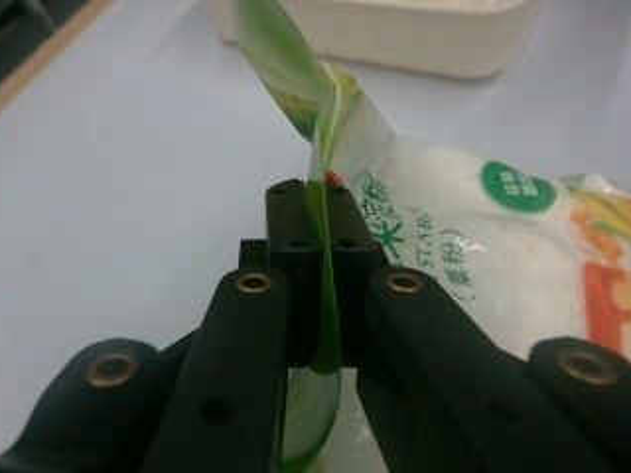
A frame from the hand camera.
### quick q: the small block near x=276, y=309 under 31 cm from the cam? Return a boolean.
Not in the image.

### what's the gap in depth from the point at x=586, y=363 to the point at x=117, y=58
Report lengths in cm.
28.5 cm.

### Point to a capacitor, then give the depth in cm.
Capacitor not found.

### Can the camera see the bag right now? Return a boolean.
True

